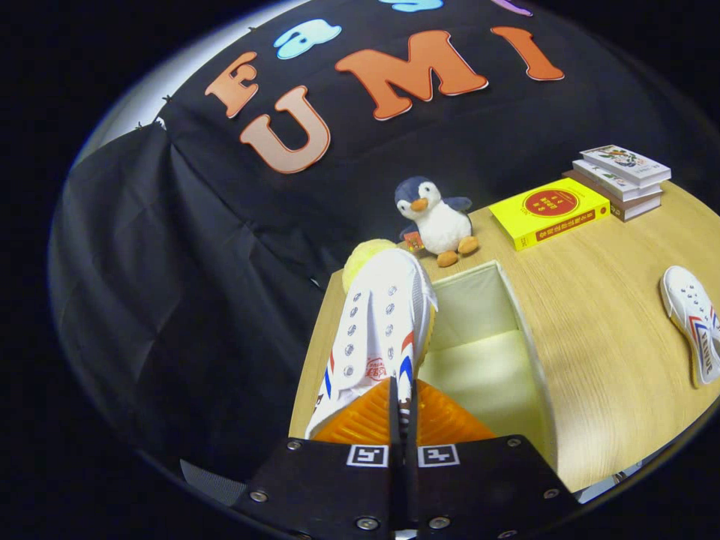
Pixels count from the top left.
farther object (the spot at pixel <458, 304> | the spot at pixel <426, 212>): the spot at pixel <426, 212>
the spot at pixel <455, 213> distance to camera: 49.2cm
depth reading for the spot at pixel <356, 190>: 77.5cm
